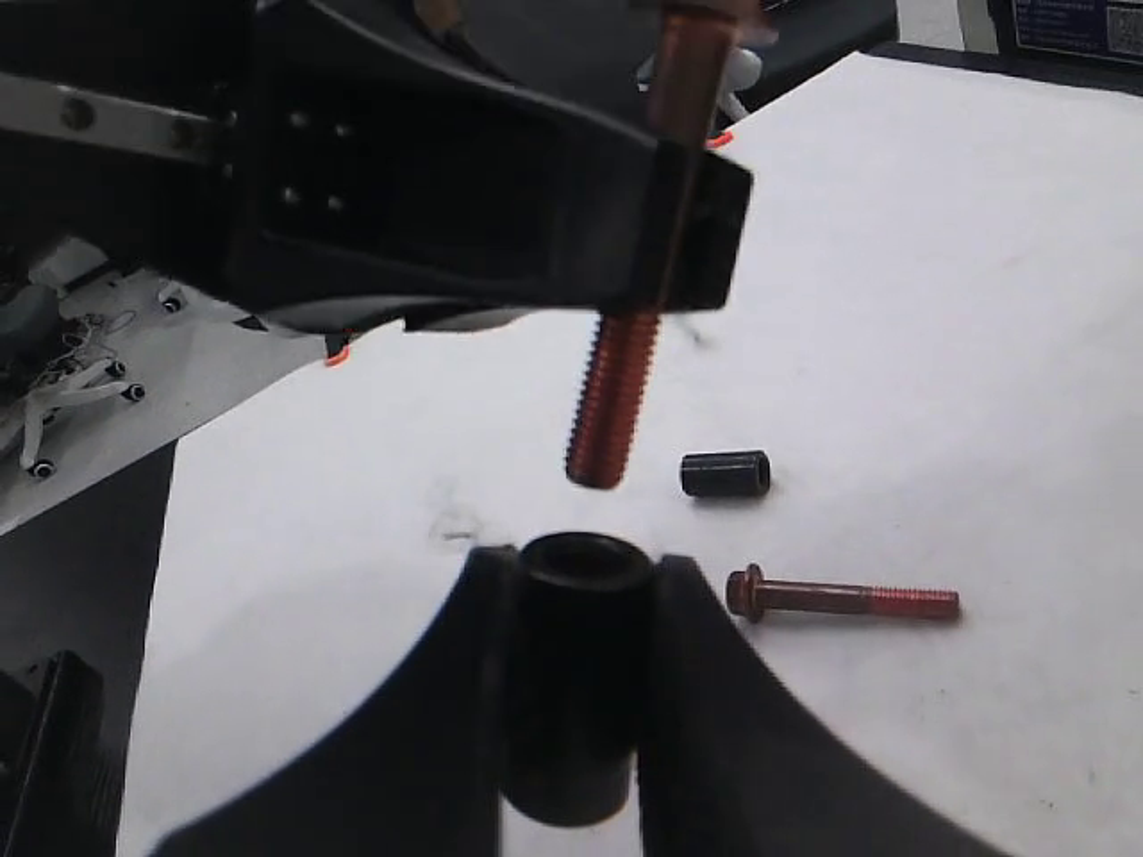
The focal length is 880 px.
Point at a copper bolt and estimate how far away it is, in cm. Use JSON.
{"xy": [752, 593], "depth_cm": 29.8}
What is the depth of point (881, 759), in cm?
25.0
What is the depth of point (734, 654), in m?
0.09
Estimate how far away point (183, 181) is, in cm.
11.4
